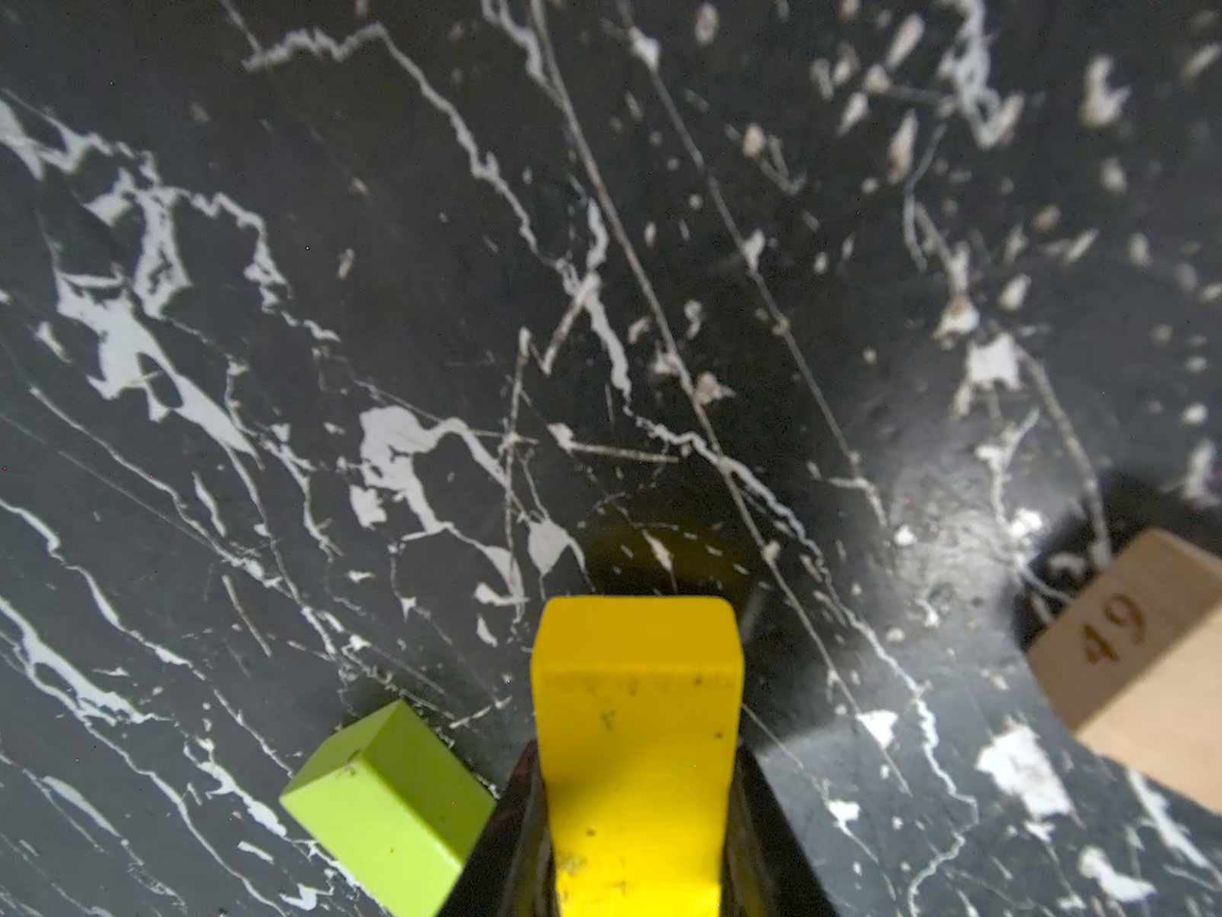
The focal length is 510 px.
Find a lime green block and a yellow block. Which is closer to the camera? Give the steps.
Lime green block: pixel (383, 794), depth: about 9.9 cm
Yellow block: pixel (638, 663), depth: about 6.8 cm
Compare the depths: 6.8 < 9.9
Closer: yellow block
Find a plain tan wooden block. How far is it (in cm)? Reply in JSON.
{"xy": [1213, 682], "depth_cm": 6.0}
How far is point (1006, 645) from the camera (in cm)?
7.9
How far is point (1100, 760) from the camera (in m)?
0.083
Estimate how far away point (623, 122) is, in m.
0.063
